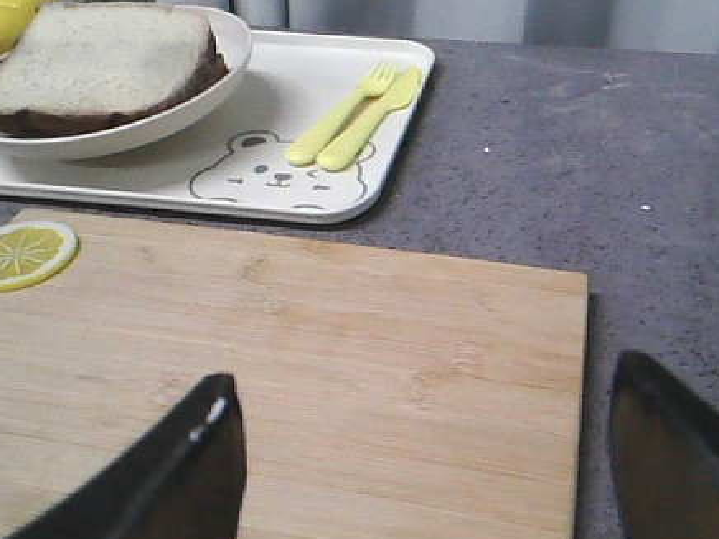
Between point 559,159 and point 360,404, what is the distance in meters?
0.263

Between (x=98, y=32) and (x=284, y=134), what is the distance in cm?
14.4

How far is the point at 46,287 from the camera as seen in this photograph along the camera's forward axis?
428 millimetres

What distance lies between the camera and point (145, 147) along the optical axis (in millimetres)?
565

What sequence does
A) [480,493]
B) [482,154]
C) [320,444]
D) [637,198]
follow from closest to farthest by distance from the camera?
[480,493]
[320,444]
[637,198]
[482,154]

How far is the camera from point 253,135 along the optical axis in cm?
57.5

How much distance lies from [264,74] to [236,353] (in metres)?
0.336

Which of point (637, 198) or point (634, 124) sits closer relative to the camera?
point (637, 198)

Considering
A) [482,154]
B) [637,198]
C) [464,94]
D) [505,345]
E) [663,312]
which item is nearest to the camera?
[505,345]

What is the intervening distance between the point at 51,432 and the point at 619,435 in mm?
295

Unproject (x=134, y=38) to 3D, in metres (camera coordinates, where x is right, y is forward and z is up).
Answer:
(-0.154, 0.560, 0.159)

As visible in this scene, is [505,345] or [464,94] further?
[464,94]

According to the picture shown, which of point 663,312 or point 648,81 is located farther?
point 648,81

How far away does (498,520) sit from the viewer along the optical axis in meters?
0.304

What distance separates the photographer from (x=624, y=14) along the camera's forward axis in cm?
68.5

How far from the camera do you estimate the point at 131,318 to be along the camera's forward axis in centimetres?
40.6

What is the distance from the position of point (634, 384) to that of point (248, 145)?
0.485 m

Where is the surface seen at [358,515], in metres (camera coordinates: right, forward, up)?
(0.000, 0.310, -0.090)

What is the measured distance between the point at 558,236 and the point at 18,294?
290 millimetres

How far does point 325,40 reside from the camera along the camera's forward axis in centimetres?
68.6

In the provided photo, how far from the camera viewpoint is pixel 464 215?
490 mm

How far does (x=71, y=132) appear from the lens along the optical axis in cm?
52.4

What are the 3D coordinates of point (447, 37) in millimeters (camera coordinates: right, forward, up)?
(82, 742, 217)
